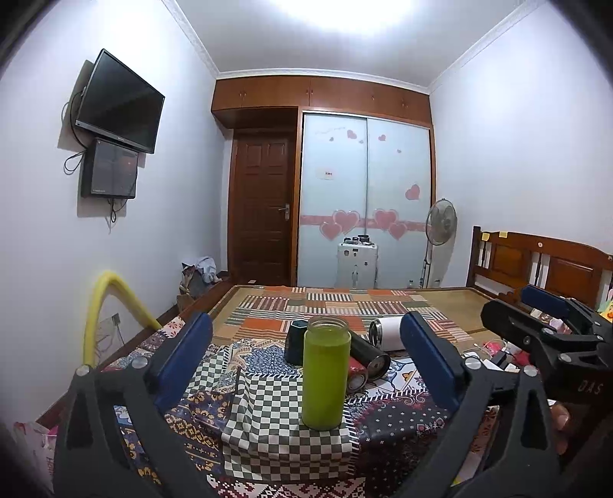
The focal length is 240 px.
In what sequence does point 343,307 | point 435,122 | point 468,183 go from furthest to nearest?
point 435,122, point 468,183, point 343,307

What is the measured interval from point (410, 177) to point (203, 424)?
106.30 inches

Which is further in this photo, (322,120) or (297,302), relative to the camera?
(322,120)

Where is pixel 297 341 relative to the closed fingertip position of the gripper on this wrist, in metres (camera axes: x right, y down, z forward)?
(-0.021, 0.168, 0.344)

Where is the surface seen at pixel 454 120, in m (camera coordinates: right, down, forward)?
(1.513, -1.291, 1.808)

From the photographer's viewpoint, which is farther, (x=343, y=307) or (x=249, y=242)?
(x=249, y=242)

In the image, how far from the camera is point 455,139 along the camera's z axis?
1855mm

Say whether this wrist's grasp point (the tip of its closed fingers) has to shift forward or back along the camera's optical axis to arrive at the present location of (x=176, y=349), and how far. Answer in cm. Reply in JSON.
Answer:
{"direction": "back", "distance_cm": 4.8}

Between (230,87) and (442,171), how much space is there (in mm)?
2609

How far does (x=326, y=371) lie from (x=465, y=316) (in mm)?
1249

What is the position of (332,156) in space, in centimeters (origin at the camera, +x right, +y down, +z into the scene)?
(27.0, -96.4, 237.0)

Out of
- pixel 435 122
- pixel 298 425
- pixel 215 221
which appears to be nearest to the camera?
pixel 298 425

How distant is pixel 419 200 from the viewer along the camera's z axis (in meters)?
2.400

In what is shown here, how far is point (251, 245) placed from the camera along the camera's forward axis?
3.084 meters

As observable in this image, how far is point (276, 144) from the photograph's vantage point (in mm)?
2932

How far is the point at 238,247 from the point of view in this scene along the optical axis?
10.142ft

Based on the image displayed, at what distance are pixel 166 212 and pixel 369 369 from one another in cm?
185.2

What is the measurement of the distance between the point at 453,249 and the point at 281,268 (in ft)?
6.938

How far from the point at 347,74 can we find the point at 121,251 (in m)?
2.786

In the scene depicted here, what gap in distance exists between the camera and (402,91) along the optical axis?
2.222m

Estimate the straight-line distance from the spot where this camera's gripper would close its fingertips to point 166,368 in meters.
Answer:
0.082

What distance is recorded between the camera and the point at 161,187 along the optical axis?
5.046 ft

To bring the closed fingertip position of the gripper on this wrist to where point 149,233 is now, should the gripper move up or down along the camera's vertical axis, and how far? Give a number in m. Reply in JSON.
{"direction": "up", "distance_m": 0.134}

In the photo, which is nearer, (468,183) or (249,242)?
(468,183)

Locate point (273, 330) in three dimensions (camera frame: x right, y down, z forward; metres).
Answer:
(-0.151, 0.377, 1.015)

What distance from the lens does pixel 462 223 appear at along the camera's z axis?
187.5 cm

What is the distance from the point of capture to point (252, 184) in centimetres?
299.9
